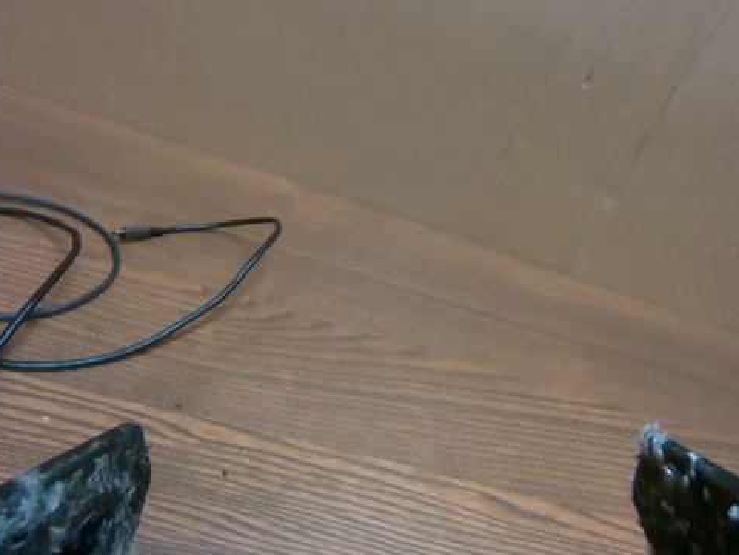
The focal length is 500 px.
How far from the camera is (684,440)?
424 mm

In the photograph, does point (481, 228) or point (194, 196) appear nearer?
point (194, 196)

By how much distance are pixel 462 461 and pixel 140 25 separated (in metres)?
0.53

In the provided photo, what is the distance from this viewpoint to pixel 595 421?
405 mm

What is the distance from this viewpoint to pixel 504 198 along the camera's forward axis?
2.002 feet

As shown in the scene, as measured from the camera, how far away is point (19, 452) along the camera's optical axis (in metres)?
0.24

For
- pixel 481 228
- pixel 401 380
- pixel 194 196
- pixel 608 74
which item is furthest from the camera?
pixel 481 228

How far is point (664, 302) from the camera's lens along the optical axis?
2.214 ft

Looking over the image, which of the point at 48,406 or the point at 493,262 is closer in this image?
the point at 48,406

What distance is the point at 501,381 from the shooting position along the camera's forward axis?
409 mm

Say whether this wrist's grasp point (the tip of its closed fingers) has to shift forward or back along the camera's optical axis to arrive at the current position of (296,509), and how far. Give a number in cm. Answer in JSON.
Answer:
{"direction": "forward", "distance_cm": 16.7}

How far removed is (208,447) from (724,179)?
64.4cm

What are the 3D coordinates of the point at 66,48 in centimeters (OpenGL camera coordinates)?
(-32.2, 24.4, -54.9)

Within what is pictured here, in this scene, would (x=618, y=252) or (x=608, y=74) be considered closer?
(x=608, y=74)

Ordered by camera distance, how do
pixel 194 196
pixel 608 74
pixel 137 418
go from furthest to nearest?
pixel 608 74, pixel 194 196, pixel 137 418

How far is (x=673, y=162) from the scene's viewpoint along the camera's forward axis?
22.79 inches

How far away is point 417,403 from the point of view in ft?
1.17

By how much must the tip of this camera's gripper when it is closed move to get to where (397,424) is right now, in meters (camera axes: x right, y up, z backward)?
(0.015, -0.064, -0.239)

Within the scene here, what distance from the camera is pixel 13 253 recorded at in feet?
1.16

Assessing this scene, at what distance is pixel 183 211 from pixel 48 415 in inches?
9.57

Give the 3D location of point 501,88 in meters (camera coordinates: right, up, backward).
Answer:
(0.147, 0.210, -0.549)

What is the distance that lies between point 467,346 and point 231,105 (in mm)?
374

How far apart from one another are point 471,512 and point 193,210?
0.35m

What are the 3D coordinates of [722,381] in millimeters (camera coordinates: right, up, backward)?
(403, -119, -542)

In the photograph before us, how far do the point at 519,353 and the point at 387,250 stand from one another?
0.18 m

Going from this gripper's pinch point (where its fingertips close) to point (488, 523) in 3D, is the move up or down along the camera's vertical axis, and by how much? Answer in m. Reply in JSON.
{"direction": "down", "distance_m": 0.111}

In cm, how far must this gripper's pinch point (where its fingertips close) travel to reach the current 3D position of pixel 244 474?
20.1
